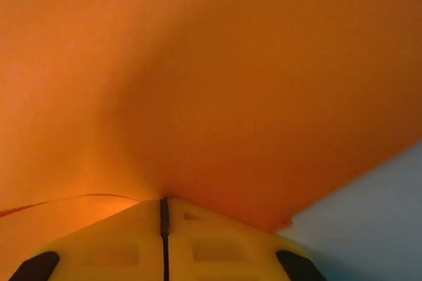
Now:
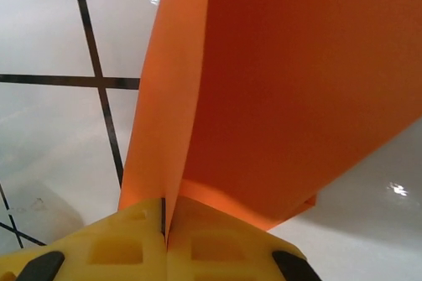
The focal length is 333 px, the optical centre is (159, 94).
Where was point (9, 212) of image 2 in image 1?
hidden
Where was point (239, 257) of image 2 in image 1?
on the gripper
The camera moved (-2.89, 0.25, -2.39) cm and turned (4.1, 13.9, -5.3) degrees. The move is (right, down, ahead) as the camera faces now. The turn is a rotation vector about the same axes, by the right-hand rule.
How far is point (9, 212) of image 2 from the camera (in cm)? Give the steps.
Same point in image 1: hidden, so can't triangulate
Depth by eye ≈ 19.8 cm
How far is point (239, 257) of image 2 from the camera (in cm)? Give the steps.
Same point in image 1: it moves with the camera, so can't triangulate
Depth by eye ≈ 6.4 cm
